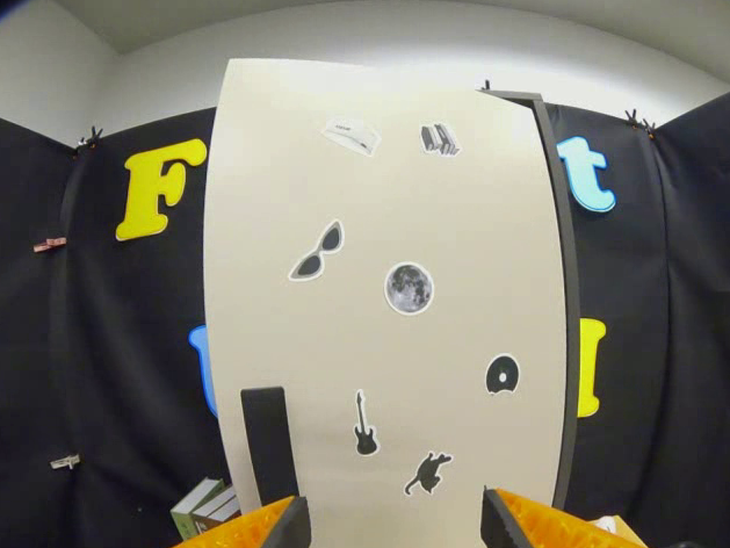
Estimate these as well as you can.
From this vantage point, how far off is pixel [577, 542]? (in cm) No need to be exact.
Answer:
7 cm
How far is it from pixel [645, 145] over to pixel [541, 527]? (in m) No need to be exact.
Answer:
1.25 m
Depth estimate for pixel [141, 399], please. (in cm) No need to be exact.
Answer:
80 cm
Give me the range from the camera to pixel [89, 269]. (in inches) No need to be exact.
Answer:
35 in
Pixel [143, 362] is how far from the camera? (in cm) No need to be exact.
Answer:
85 cm
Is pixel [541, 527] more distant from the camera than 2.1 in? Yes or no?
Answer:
Yes
